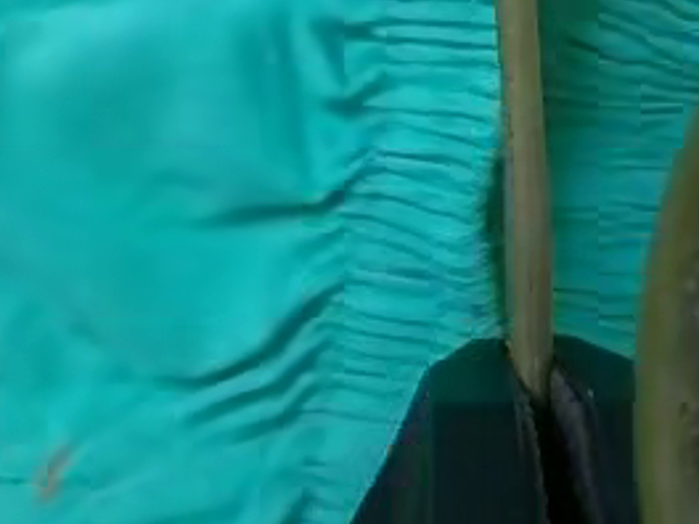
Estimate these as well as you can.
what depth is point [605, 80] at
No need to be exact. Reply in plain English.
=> The depth of point [605, 80] is 10 centimetres.
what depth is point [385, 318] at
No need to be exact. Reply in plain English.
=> The depth of point [385, 318] is 11 centimetres.
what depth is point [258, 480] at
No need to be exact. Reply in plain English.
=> The depth of point [258, 480] is 12 centimetres.
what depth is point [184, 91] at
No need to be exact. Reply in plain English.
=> The depth of point [184, 91] is 12 centimetres.
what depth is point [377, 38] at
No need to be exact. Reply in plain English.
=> The depth of point [377, 38] is 11 centimetres.
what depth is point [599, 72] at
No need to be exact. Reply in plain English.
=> The depth of point [599, 72] is 10 centimetres.
